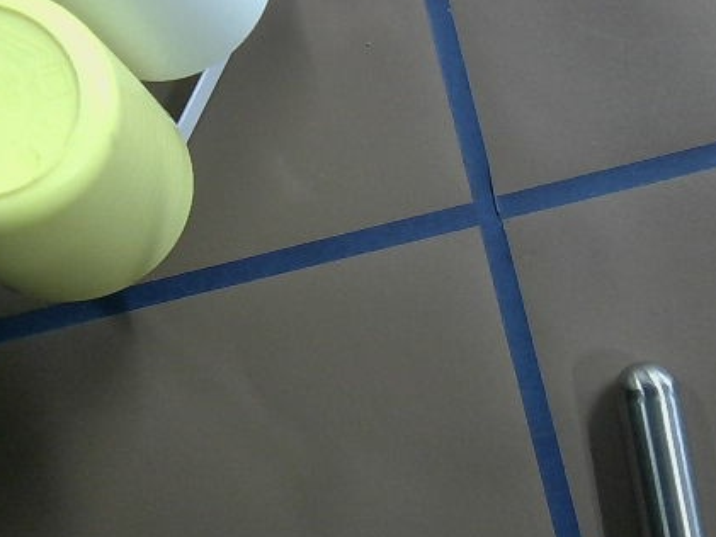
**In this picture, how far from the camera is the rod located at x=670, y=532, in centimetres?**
The rod located at x=670, y=532 sits about 29.4 cm away.

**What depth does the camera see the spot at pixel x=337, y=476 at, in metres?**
0.323 m.

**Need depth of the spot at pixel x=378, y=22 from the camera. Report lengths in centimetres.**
Around 32.4 cm.

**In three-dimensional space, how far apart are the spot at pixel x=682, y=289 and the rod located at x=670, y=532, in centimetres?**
About 9.4 cm apart.

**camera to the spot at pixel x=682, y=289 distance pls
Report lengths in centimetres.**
30.8 cm from the camera.

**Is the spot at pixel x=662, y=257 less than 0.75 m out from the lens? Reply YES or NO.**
YES.

